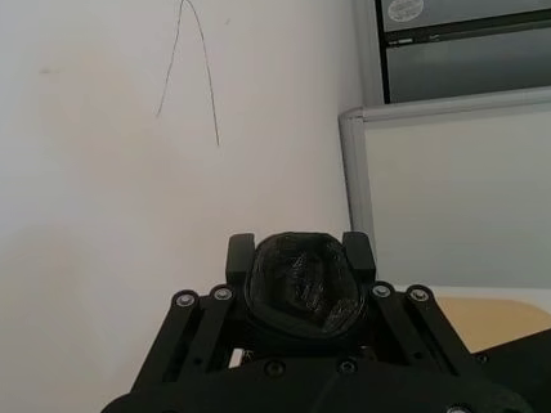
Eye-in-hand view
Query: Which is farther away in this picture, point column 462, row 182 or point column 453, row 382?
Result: The more distant is point column 462, row 182.
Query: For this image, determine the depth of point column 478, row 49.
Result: Somewhere near 1219mm.
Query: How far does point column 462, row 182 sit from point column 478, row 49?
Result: Best guess: 464mm.
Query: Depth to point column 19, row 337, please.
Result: 211mm or so.
